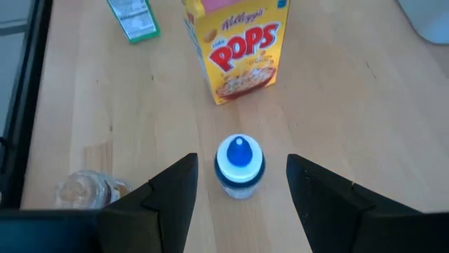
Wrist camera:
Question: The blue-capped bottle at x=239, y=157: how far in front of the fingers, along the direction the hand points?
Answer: 0.019m

